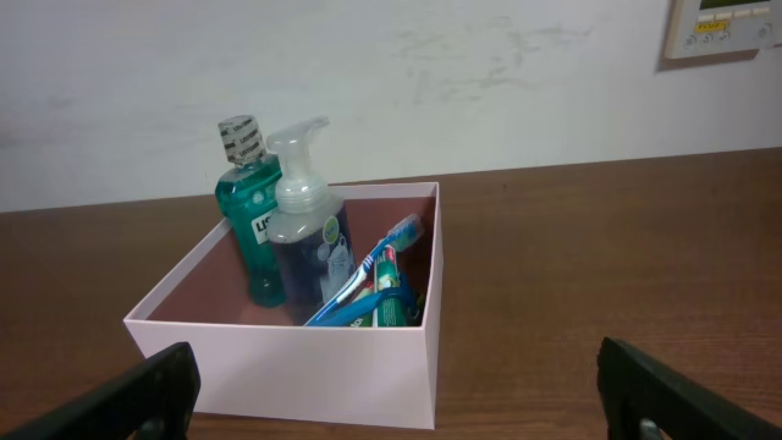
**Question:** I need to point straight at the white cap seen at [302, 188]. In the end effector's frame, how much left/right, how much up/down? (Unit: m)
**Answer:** Move the gripper 0.069 metres left and 0.038 metres down.

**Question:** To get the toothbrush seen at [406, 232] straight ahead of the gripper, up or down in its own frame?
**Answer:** It's down in the gripper's frame.

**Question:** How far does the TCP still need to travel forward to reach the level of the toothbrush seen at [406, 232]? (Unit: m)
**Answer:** It's 0.275 metres.

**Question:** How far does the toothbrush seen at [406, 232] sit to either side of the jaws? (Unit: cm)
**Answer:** Something like 1.6 centimetres right.

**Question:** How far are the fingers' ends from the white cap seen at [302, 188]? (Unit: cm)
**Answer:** approx 23.8 centimetres

